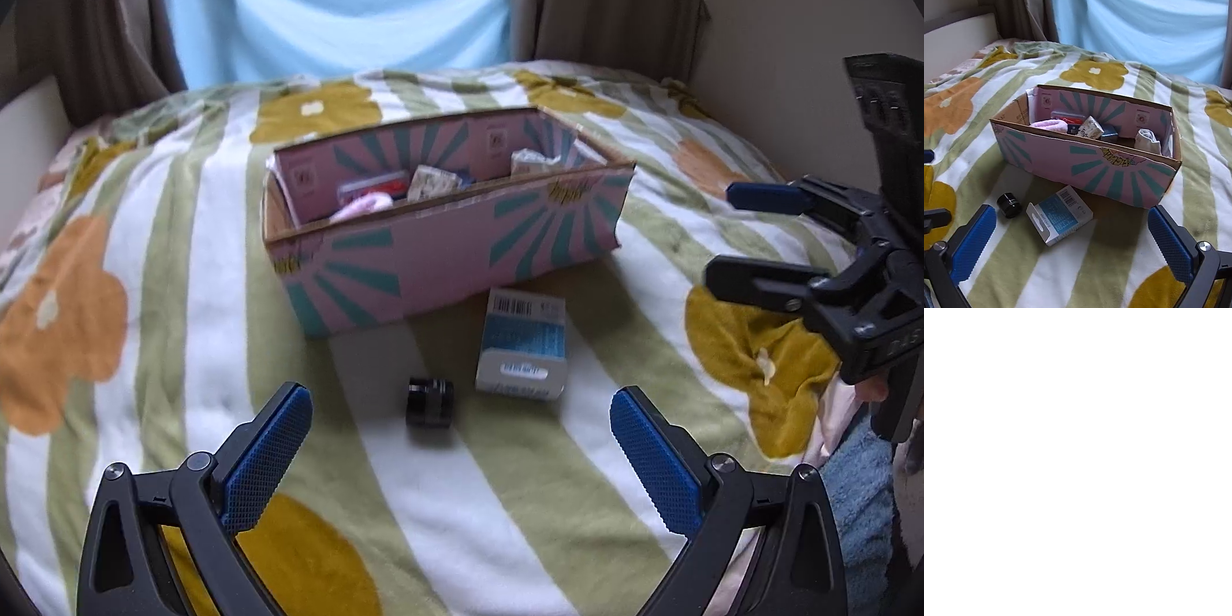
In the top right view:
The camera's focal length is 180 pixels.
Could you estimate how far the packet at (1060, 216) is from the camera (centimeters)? 26.9 cm
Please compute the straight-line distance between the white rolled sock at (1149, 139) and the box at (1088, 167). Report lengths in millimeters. 127 mm
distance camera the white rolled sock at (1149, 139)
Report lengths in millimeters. 303 mm
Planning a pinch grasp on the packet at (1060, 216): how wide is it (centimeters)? 8.5 cm
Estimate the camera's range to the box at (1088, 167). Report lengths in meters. 0.268 m
